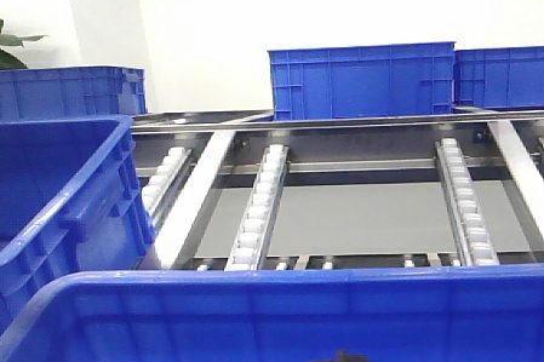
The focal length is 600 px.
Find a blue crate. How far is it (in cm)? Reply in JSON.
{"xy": [400, 79], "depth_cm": 139.6}
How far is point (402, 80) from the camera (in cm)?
139.7
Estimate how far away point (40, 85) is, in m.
1.71
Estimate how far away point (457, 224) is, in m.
0.79
